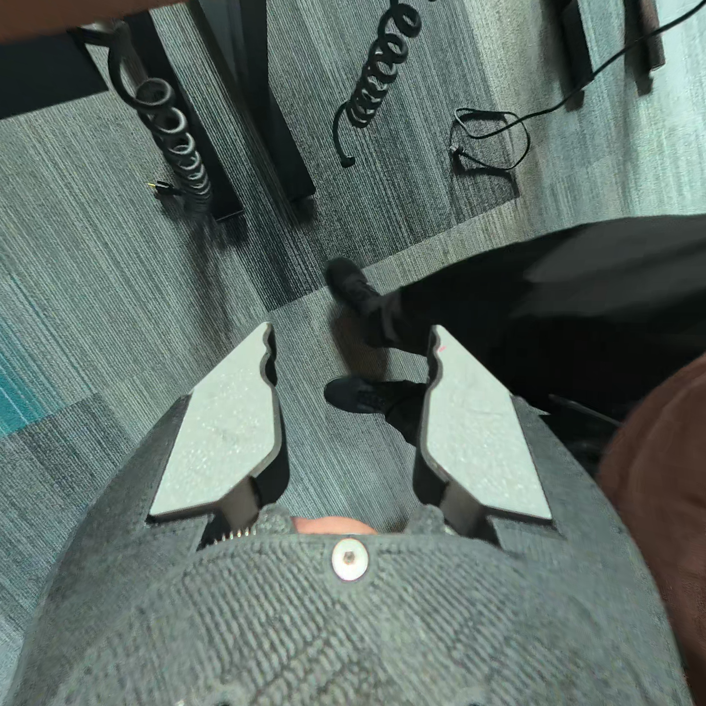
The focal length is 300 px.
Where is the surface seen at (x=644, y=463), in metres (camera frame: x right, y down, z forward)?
(0.158, 0.060, 0.160)

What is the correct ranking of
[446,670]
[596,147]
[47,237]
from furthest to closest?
[596,147]
[47,237]
[446,670]

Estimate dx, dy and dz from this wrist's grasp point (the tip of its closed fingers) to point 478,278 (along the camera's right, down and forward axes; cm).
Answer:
(16.3, -8.2, 23.0)

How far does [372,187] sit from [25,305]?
0.913 meters

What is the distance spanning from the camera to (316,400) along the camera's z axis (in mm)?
890

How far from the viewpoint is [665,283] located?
22.3 centimetres

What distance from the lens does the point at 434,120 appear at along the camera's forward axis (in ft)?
2.917

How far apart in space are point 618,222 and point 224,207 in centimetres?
77.9

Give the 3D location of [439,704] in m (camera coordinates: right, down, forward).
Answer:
(0.011, 0.044, 0.037)

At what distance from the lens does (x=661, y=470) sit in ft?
0.498

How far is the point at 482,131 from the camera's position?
3.062ft

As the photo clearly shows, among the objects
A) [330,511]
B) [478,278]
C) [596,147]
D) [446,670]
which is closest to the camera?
[446,670]

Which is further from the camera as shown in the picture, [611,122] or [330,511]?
[611,122]

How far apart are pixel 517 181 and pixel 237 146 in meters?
0.875

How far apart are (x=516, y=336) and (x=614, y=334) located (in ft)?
0.288

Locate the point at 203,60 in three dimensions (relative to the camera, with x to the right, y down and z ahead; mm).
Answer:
(-366, -715, 724)

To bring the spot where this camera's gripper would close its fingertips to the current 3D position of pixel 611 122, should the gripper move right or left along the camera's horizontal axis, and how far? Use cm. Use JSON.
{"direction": "right", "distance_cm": 92.4}

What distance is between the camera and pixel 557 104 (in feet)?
3.247

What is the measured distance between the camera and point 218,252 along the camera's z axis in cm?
77.8

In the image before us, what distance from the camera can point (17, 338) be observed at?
687mm

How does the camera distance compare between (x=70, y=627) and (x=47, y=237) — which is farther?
(x=47, y=237)

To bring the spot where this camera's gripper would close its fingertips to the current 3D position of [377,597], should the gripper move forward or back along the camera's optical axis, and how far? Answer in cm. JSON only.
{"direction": "back", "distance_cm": 10.7}

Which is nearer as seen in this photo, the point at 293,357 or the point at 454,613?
the point at 454,613

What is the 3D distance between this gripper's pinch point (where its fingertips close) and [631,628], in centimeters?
12.9

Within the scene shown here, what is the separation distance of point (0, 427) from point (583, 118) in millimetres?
1928

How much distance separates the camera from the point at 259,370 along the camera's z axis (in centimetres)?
10.0

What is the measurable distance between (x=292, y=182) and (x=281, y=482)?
867 mm
